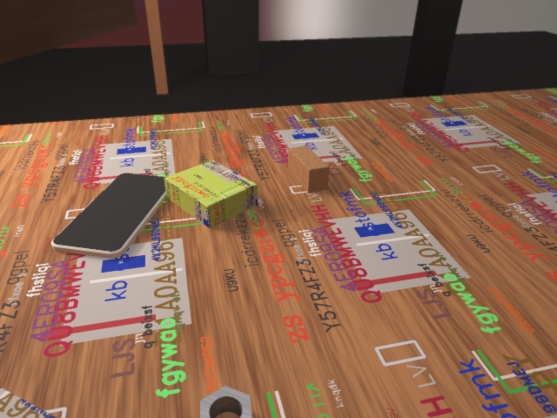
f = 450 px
<question>distance from camera to the phone seen at x=113, y=217, in centimeters?</question>
<answer>The camera is 48cm from the phone seen at x=113, y=217.</answer>
<question>distance from camera to point x=457, y=73, in centimeters?</question>
<answer>The camera is 381cm from point x=457, y=73.</answer>
<question>distance from camera to the box seen at x=211, y=192, in centimeters?</question>
<answer>The camera is 49cm from the box seen at x=211, y=192.</answer>
<question>distance from camera to point x=291, y=365, in centimeters?</question>
<answer>The camera is 34cm from point x=291, y=365.</answer>
<question>distance from camera to point x=245, y=413, in centimeters?</question>
<answer>The camera is 28cm from point x=245, y=413.</answer>
<question>distance from camera to point x=478, y=63, in centimeters?</question>
<answer>The camera is 411cm from point x=478, y=63.</answer>
<question>Please tell me the depth of point x=110, y=185 as seen from the camera. I need it in centimeters.</question>
<answer>It's 54cm away.</answer>
